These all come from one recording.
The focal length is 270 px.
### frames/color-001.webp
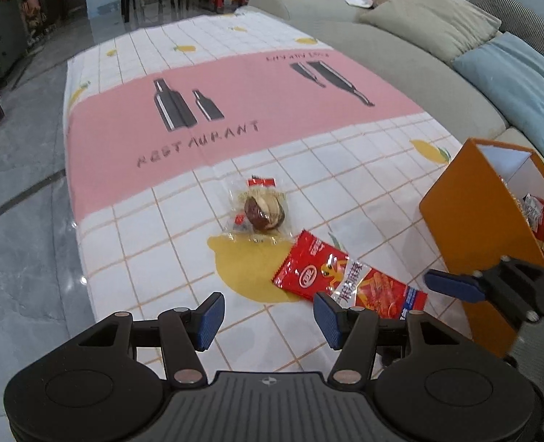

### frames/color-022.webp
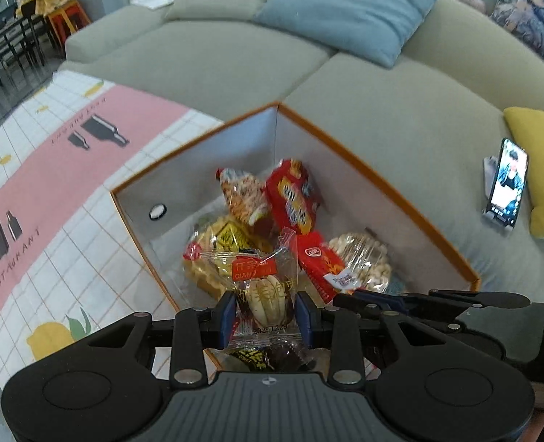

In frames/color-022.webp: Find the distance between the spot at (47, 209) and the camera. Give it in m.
Depth: 0.348 meters.
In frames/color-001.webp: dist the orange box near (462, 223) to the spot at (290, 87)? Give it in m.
Around 0.338 meters, point to point.
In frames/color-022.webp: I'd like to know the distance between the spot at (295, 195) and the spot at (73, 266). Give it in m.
Somewhere around 0.314 meters.
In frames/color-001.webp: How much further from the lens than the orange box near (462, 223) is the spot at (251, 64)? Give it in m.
by 0.234 meters
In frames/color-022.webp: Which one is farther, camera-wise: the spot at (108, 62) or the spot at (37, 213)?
Probably the spot at (108, 62).
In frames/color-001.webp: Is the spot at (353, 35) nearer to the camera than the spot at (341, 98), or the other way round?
The closer one is the spot at (341, 98).
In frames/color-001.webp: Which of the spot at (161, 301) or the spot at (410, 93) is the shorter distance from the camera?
The spot at (161, 301), I think.
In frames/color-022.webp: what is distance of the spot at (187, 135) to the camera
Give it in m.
Its depth is about 0.428 meters.
